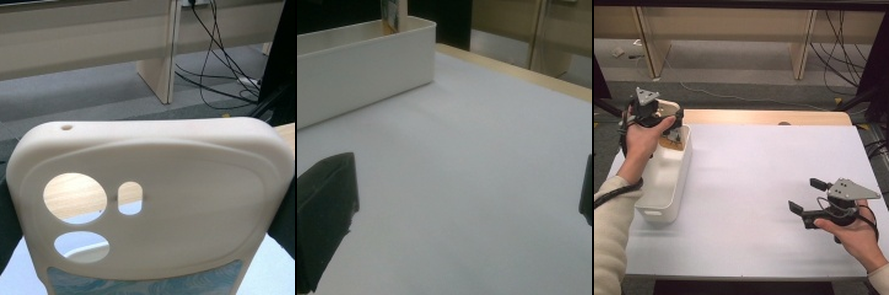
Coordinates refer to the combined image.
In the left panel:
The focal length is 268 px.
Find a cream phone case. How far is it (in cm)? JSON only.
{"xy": [180, 166], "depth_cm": 7.3}
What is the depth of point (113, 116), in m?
1.694
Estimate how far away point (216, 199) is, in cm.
7.9
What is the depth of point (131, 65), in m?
2.283
